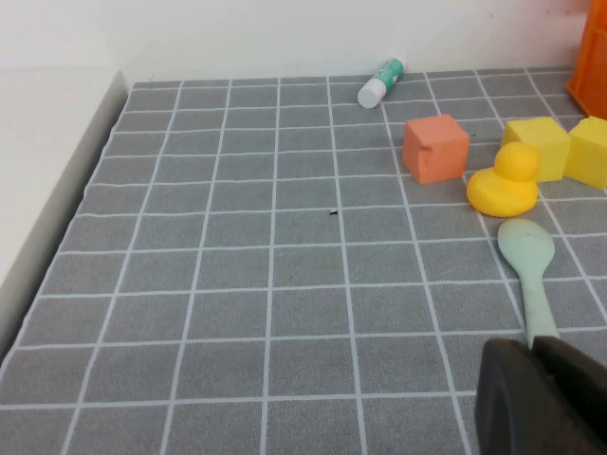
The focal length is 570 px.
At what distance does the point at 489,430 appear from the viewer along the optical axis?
10.3cm

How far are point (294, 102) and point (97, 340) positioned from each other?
0.31 meters

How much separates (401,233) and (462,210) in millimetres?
53

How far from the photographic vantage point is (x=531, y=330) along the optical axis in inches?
13.34

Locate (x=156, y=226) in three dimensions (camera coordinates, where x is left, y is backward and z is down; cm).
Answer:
(10.7, -42.7, -0.7)

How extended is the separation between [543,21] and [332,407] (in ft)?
1.49

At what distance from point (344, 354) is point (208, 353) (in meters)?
0.08

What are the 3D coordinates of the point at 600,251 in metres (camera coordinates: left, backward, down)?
(-0.202, -0.388, 0.011)

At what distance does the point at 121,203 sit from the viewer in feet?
1.48

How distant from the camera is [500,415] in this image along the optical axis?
9.5cm

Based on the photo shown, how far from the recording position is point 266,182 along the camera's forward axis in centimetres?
46.3

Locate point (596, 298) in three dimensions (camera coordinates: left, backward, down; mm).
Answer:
(-183, -357, 39)

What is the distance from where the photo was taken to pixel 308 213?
0.43 metres

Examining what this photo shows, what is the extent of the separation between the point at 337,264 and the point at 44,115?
32.7 centimetres

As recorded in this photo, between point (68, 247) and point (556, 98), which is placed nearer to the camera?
point (68, 247)

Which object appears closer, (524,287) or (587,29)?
(524,287)

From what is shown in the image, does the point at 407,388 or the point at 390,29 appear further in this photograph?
the point at 390,29

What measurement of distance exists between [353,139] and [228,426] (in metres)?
0.29

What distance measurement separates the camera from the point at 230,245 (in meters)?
0.41

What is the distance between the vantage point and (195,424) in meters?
0.30

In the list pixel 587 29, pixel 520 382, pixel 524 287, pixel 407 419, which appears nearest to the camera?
pixel 520 382

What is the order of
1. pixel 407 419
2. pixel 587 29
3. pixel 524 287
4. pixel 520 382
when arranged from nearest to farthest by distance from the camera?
pixel 520 382 < pixel 407 419 < pixel 524 287 < pixel 587 29

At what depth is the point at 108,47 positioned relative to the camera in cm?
59.3
